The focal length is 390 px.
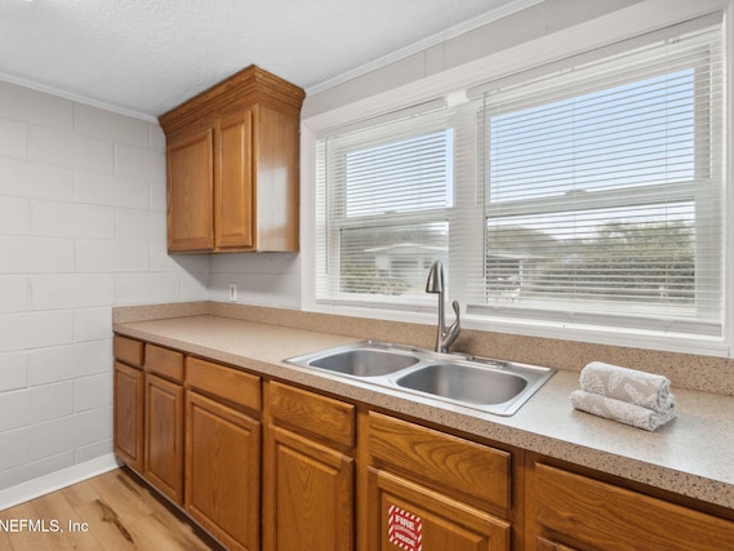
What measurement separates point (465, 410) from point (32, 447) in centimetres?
246

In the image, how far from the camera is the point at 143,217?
8.51 feet

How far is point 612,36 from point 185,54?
181 cm

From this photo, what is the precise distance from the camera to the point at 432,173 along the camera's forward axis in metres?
1.84

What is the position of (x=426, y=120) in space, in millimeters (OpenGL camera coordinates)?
(278, 728, -1856)

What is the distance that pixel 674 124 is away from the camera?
1291 mm

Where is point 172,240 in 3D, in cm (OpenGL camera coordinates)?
(-134, 24, -266)

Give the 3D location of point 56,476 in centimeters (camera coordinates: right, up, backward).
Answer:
(-178, -115, -221)

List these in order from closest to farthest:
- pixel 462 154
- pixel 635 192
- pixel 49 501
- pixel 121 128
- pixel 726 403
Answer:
pixel 726 403 < pixel 635 192 < pixel 462 154 < pixel 49 501 < pixel 121 128

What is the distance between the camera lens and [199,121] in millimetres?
2413

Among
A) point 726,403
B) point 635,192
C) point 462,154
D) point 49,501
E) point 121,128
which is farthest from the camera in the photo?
point 121,128

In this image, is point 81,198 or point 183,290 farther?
point 183,290

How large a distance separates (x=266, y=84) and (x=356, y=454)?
186cm

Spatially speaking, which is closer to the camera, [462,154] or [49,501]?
[462,154]

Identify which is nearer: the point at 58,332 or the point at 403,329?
the point at 403,329

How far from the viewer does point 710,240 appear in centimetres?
124

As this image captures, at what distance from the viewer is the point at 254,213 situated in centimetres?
212

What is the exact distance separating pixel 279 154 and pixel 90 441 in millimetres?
2083

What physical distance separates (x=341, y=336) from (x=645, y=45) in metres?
1.69

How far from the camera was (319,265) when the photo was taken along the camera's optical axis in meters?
2.27

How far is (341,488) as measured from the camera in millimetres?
1275

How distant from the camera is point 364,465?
124cm

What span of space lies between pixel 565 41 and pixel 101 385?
298 centimetres
